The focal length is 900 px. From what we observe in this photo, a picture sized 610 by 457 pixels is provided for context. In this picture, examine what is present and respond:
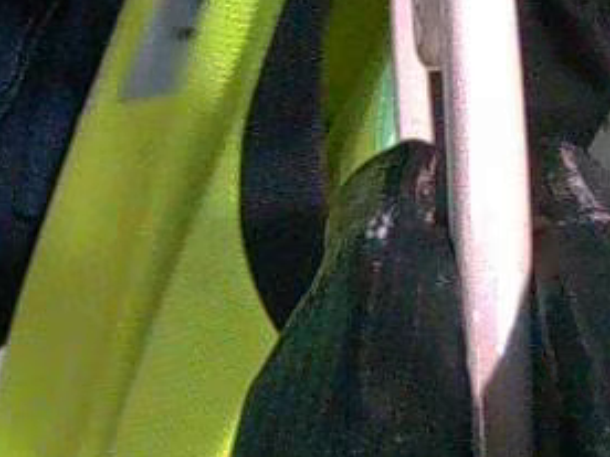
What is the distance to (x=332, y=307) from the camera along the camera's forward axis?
6.7 cm

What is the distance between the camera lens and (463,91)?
0.235 feet

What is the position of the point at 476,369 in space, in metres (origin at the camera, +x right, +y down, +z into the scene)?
(0.013, 0.011, 0.068)

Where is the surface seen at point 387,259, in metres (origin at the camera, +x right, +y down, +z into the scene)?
(0.006, 0.002, 0.069)

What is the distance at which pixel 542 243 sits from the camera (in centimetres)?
7.0

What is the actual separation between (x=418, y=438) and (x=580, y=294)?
16mm

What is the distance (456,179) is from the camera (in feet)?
0.232

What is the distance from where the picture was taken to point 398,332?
64 mm

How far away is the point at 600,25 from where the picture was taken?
1.231 feet

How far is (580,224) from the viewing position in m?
0.070

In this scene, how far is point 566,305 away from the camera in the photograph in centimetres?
6.5

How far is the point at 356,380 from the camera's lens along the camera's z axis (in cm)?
6.2

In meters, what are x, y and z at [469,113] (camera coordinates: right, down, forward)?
(0.013, -0.009, 0.071)
